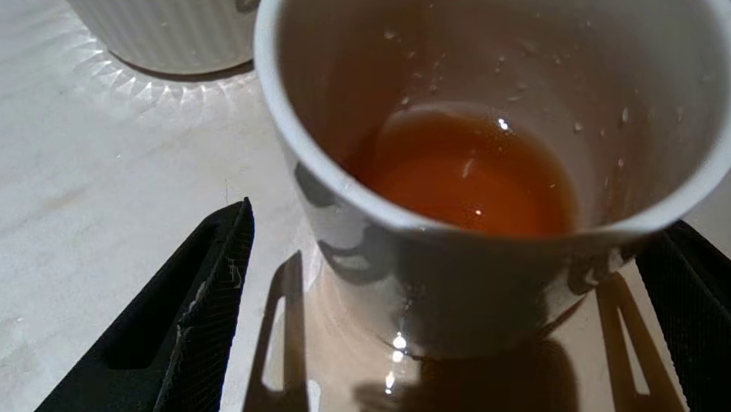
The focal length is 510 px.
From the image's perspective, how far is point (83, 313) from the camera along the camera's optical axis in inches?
6.52

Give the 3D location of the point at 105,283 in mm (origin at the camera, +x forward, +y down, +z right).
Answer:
(170, 25, -84)

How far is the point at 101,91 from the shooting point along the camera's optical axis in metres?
0.21

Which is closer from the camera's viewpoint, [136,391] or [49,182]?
[136,391]

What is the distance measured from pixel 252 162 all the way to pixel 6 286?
8.7 centimetres

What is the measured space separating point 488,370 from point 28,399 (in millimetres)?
137

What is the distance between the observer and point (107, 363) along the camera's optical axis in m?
0.08

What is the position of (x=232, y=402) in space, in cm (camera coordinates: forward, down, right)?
(15.3, 5.9, -4.0)

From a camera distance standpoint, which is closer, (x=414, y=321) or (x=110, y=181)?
(x=414, y=321)

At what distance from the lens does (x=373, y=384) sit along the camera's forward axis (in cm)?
15.4

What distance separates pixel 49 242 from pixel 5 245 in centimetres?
1.4

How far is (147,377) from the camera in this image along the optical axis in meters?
0.07

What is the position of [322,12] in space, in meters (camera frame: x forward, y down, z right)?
(0.110, -0.040, -0.009)

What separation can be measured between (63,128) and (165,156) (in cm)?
4.1

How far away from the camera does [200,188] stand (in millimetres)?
186

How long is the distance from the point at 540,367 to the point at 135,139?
0.538ft

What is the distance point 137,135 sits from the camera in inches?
7.76

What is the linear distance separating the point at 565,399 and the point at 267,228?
11.3 centimetres

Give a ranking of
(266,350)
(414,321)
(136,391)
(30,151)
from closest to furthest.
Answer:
1. (136,391)
2. (414,321)
3. (266,350)
4. (30,151)

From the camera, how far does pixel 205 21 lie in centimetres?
19.1

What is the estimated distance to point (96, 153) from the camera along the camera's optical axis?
0.637 ft

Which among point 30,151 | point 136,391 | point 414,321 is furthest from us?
point 30,151

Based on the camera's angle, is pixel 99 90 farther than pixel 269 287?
Yes
